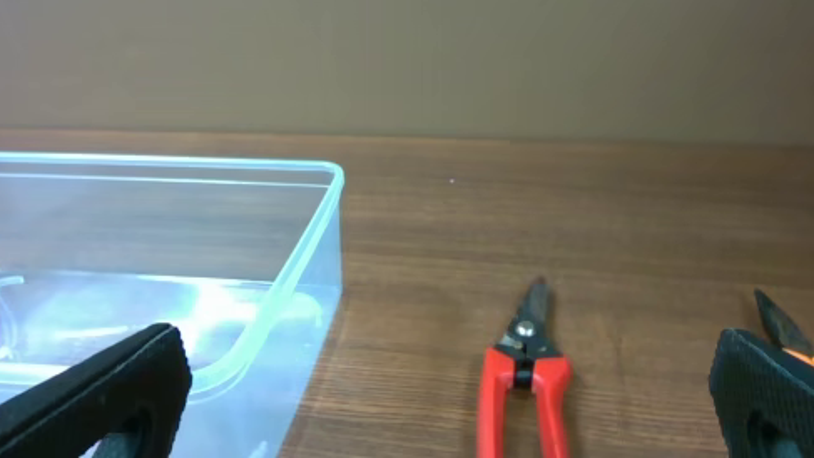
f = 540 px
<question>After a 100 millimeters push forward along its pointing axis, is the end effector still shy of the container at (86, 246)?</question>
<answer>Yes</answer>
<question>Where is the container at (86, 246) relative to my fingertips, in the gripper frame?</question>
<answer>You'd move 0.269 meters left, 0.153 meters down and 0.256 meters forward.</answer>
